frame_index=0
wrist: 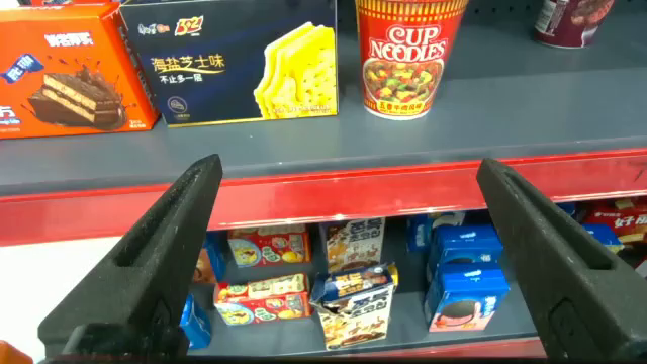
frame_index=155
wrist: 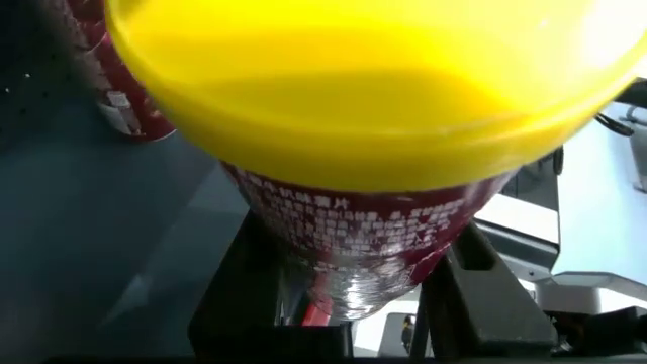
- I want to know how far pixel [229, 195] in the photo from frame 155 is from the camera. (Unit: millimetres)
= 278
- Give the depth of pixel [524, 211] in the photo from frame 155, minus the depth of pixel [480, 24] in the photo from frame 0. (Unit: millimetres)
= 102
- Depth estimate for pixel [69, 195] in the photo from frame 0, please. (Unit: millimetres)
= 174
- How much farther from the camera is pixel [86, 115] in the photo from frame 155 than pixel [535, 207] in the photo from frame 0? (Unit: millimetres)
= 204
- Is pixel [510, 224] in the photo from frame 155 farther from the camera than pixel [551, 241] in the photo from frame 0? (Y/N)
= Y
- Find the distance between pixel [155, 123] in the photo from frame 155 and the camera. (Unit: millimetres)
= 279
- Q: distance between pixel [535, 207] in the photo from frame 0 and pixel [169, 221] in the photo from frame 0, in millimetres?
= 105
